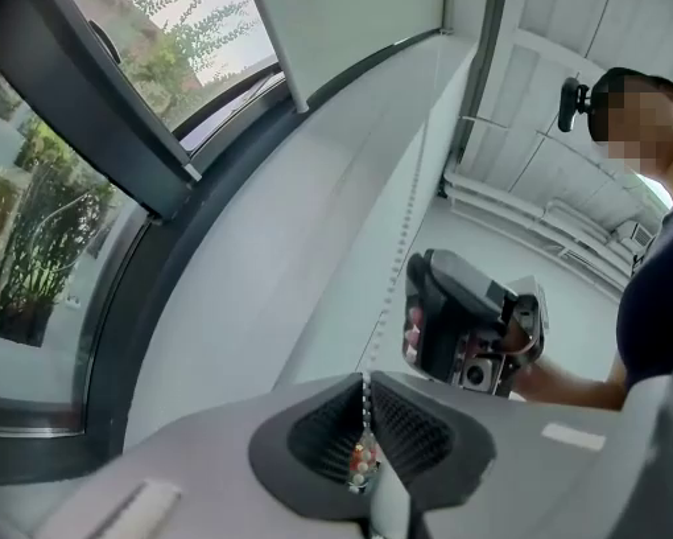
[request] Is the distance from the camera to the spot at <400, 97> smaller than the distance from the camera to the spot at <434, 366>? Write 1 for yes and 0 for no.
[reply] 0
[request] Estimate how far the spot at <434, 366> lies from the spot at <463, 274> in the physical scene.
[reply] It comes to 96 millimeters.
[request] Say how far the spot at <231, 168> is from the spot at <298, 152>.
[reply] About 113 millimeters, straight-line.
